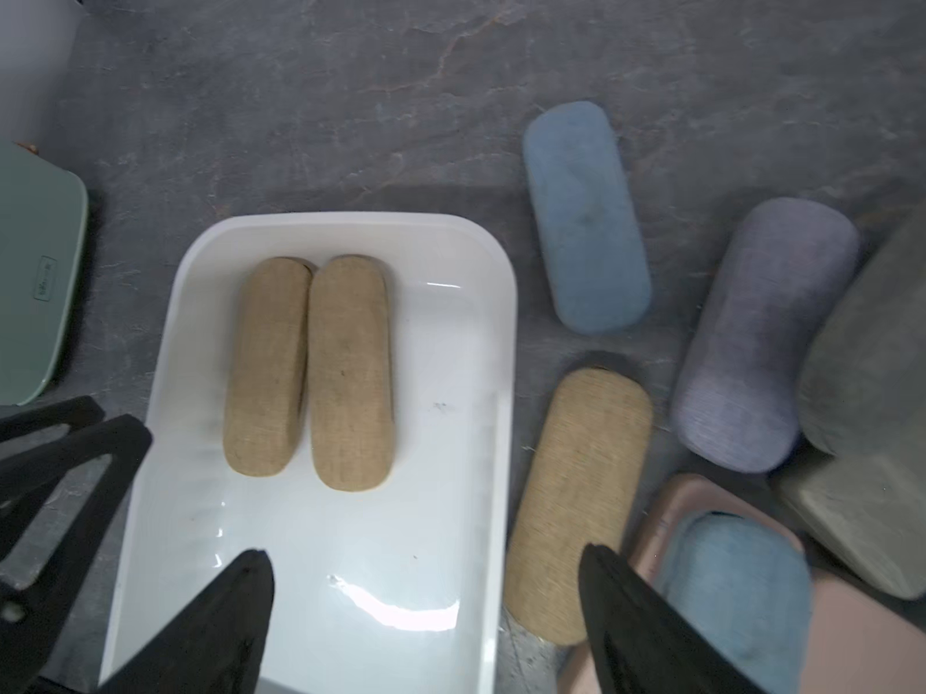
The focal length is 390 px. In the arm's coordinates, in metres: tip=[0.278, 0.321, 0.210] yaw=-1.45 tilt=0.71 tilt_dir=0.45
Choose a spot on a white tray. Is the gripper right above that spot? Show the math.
White tray: pixel (388, 557)
Where the gripper would land: (489, 492)
Gap right in the image ≈ -0.084 m
Gap up in the image ≈ -0.056 m
Image right, in the arm's axes = (cos(yaw), sin(yaw)) = (cos(-1.45), sin(-1.45)) = (0.121, -0.993)
Image up, in the arm's axes = (-sin(yaw), cos(yaw)) = (0.993, 0.121)
Move = gap right × image right + gap up × image up = -0.084 × (0.121, -0.993) + (-0.056) × (0.993, 0.121) = (-0.066, 0.077) m
Goal = tip + move = (0.278, 0.321) + (-0.066, 0.077) = (0.212, 0.398) m
Length of the move = √((-0.066)² + 0.077²) = 0.101 m
Lined up (within 0.02 m)? 0.101 ≥ 0.02, so no
